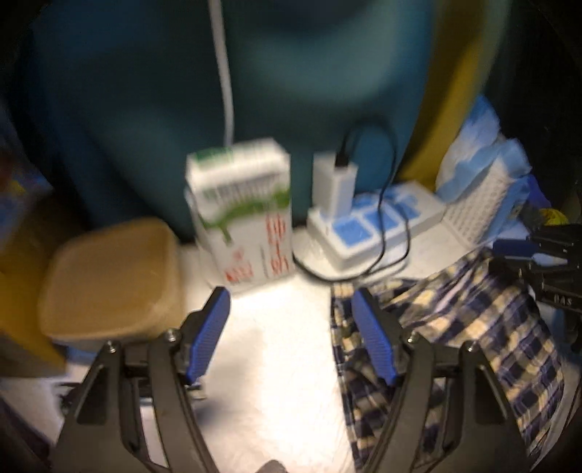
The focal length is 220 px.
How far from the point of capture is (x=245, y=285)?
7.86 inches

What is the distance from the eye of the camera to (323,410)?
13.3 cm

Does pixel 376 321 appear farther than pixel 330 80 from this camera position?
No

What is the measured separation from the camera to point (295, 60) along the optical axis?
4.61 inches

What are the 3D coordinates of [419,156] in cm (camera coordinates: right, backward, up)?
(17.2, -23.8, 10.7)

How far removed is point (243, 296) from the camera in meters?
0.203

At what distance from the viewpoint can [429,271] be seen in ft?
0.704

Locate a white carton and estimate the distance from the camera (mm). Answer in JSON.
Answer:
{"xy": [244, 215], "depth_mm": 149}

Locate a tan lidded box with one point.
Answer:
[113,280]

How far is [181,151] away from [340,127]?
0.460 feet

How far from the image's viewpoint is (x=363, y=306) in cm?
10.2

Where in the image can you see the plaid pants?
(473, 328)

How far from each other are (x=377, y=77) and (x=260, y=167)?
11.6cm

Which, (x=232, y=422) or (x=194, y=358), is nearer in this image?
(x=194, y=358)

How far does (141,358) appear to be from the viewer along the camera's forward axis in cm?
6.2

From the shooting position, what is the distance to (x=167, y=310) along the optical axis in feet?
0.449

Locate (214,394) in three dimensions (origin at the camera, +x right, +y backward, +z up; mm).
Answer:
(-58, -139, -123)

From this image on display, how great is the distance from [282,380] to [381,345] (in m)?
0.111

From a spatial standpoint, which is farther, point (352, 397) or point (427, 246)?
point (427, 246)

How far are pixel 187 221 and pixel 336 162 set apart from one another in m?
0.165
